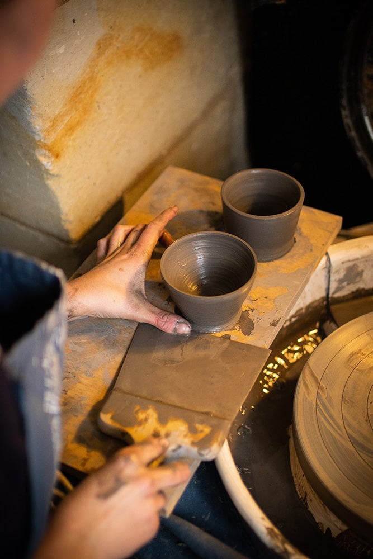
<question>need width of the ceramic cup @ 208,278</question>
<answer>105 millimeters</answer>
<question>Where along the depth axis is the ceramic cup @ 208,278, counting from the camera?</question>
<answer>764 millimeters</answer>
